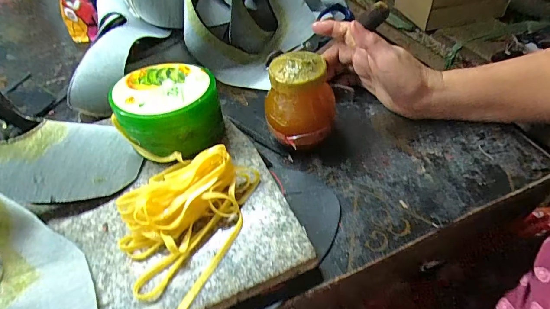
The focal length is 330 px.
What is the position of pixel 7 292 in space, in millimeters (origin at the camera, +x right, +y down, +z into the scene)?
(-188, 97, 229)

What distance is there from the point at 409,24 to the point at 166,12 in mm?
898

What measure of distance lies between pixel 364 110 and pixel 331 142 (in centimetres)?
6.8

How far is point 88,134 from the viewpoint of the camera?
34.1 centimetres

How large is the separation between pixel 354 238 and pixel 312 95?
13.4 centimetres

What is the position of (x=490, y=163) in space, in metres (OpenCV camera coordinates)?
(0.209, 0.009, 0.317)

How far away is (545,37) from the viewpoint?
599 millimetres

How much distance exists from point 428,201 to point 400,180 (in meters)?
0.031

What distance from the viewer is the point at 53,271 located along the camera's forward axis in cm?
25.4

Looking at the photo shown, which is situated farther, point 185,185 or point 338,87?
point 338,87

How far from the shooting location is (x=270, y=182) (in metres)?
0.308

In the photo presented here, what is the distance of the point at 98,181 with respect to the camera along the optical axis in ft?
1.022

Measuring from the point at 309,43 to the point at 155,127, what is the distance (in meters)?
0.247

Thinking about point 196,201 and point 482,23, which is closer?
point 196,201

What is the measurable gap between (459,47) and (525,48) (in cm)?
33.2

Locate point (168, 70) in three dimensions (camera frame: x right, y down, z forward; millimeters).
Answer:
(-115, -90, 352)

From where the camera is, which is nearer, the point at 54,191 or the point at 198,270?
the point at 198,270

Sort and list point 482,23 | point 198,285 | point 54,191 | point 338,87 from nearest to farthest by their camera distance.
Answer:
point 198,285 < point 54,191 < point 338,87 < point 482,23

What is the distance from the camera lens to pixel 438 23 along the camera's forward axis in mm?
981

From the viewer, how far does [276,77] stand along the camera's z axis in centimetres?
30.2

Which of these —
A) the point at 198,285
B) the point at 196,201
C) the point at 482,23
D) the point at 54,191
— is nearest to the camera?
the point at 198,285

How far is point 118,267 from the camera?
265mm

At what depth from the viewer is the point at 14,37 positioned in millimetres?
658
